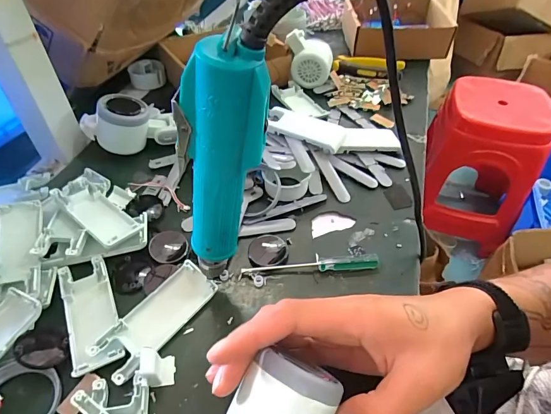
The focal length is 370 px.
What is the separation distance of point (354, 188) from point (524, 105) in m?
0.933

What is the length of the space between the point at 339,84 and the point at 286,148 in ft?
0.662

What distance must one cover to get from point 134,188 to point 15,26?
18.2 cm

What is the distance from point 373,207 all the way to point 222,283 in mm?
180

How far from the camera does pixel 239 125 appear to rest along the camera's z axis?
0.195 metres

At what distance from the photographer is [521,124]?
1.028 m

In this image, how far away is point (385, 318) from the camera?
227 millimetres

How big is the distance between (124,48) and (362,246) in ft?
1.290

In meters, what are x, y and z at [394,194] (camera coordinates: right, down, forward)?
(0.132, -0.014, 0.416)

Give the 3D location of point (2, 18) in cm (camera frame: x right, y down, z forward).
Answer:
(-24.1, -16.7, 32.4)

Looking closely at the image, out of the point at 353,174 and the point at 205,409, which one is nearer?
the point at 205,409

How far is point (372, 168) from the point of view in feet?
1.433

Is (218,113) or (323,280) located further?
(323,280)

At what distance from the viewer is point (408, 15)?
28.15 inches

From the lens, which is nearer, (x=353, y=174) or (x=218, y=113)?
(x=218, y=113)

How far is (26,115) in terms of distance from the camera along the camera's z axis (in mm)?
407

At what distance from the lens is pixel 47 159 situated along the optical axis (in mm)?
446

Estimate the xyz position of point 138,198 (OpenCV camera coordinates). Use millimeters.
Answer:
(-147, -9, 394)

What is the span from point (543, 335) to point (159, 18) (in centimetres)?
52.9

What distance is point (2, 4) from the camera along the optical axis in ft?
1.053

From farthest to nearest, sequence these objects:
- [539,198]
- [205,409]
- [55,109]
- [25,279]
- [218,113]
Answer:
[539,198], [55,109], [25,279], [205,409], [218,113]

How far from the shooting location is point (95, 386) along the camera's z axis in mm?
266

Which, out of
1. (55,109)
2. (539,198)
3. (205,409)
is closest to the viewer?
(205,409)
